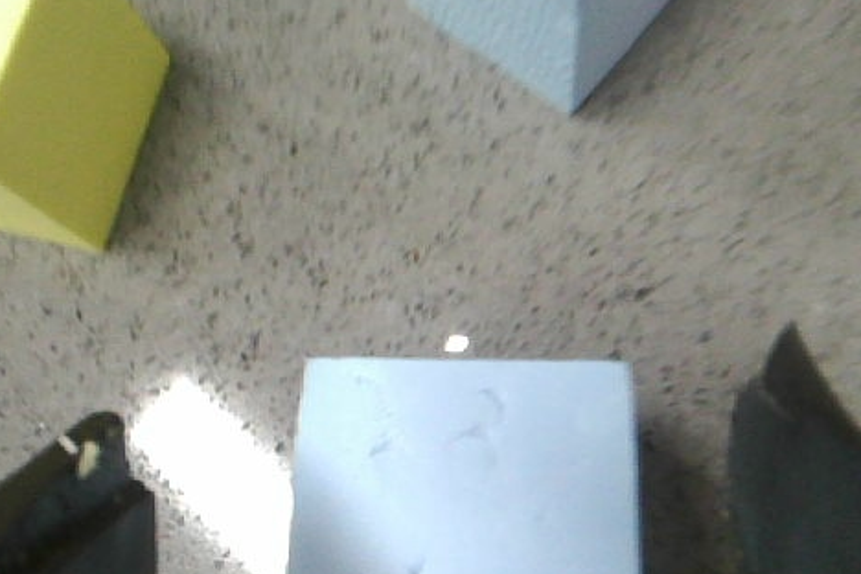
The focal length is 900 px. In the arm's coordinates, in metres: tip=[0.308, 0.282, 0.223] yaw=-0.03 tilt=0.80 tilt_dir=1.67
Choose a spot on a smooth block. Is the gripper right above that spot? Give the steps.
Smooth block: at (466, 523)
Spot straight below the gripper: (467, 510)
Gap right in the image ~ 0.000 m
Gap up in the image ~ -0.002 m
Image right, in the arm's axes = (cos(yaw), sin(yaw)) = (cos(-0.03), sin(-0.03)) = (1.000, -0.030)
Image up, in the arm's axes = (-sin(yaw), cos(yaw)) = (0.030, 1.000)
Move = gap right * image right + gap up * image up = 0.000 * (1.000, -0.030) + (-0.002) * (0.030, 1.000) = (0.000, -0.002) m
New position = tip + move = (0.308, 0.282) + (0.000, -0.002) = (0.308, 0.280) m
Length of the move = sqrt(0.000**2 + (-0.002)**2) = 0.002 m
Lined up (within 0.02 m)? 0.002 < 0.02, so yes
